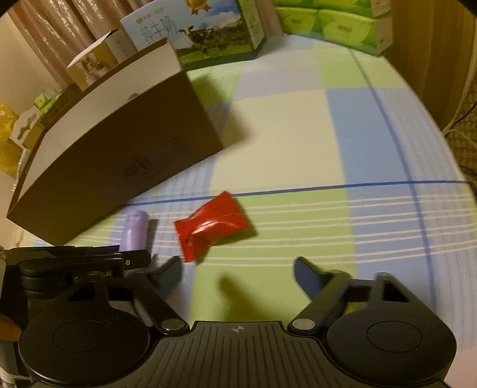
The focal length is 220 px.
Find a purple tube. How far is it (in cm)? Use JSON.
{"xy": [134, 232], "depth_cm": 22.1}
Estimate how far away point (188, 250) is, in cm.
20.4
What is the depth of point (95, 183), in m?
0.235
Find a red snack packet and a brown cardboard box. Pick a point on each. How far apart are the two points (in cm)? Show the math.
Red snack packet: at (219, 217), depth ≈ 20.1 cm
Brown cardboard box: at (82, 170), depth ≈ 21.3 cm
Gap across the image ≈ 17.4 cm
Depth gap = 21.3 - 20.1 = 1.2 cm
Total distance = √(gap across the image² + depth gap²) = √(17.4² + 1.2²) = 17.4 cm
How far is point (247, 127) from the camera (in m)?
0.281
